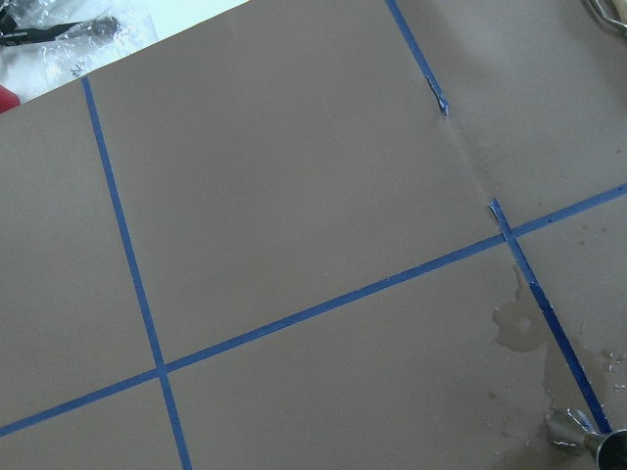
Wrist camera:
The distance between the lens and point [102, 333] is 524 mm.
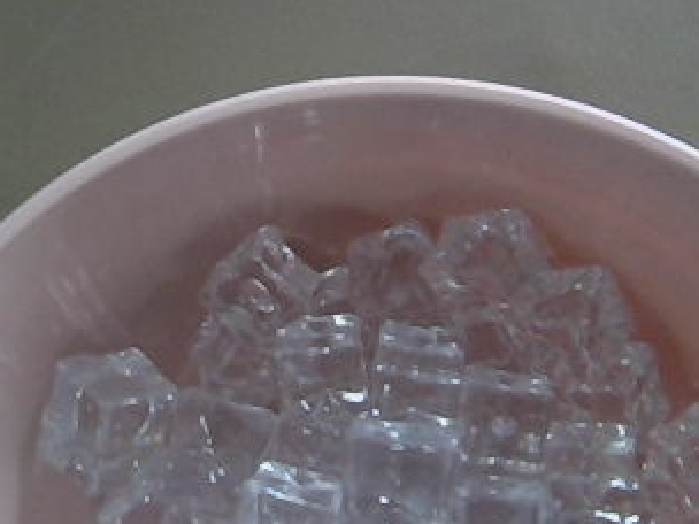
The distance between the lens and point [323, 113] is 182 mm.
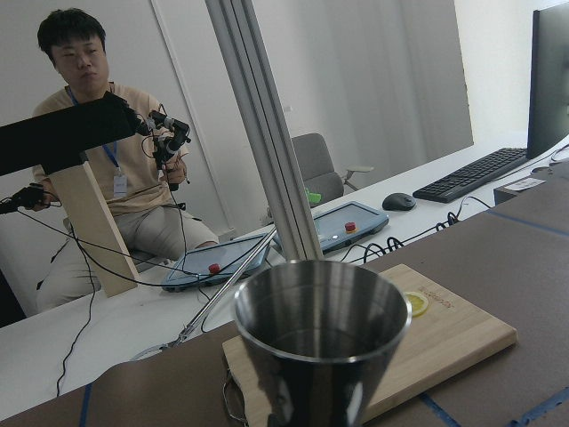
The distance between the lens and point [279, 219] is 678 mm.
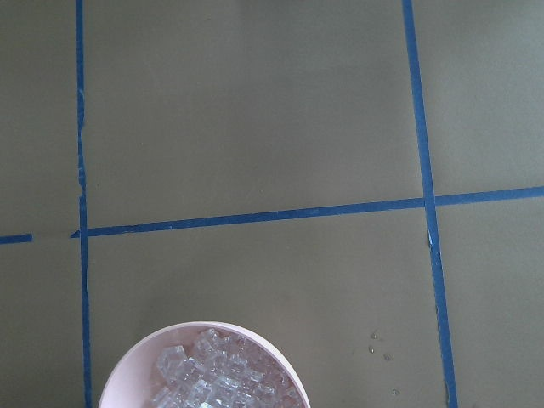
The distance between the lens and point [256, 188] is 447 mm.
